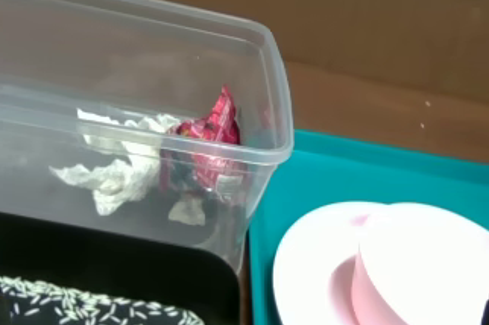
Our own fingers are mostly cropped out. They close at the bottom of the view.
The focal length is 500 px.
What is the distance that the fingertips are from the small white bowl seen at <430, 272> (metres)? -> 0.238 m
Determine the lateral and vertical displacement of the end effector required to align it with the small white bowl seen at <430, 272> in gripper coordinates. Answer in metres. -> 0.112 m to the right, then 0.134 m down
